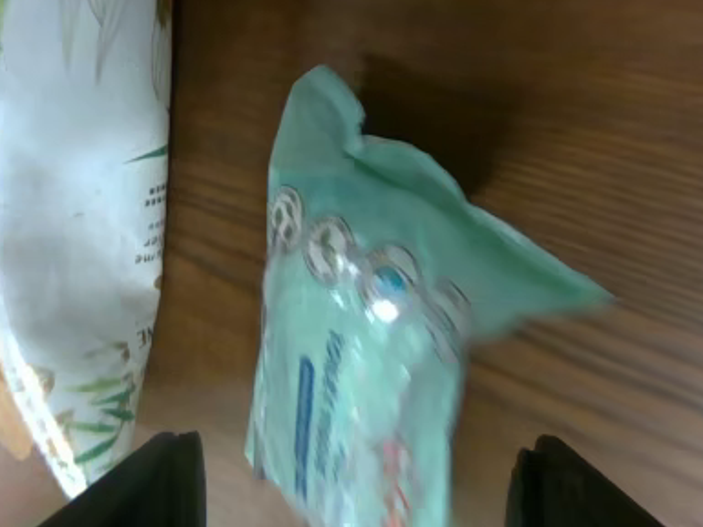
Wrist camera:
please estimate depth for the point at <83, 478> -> The distance between the lens and the point at <83, 478> is 18 centimetres.
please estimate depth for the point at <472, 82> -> The distance between the lens and the point at <472, 82> is 13 centimetres.
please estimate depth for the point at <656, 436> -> The distance between the lens and the point at <656, 436> is 14 centimetres.
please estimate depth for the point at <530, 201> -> The distance between the lens and the point at <530, 201> is 13 centimetres.
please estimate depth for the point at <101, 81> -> The distance between the lens and the point at <101, 81> is 14 centimetres.
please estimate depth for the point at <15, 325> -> The distance between the lens and the point at <15, 325> is 16 centimetres.
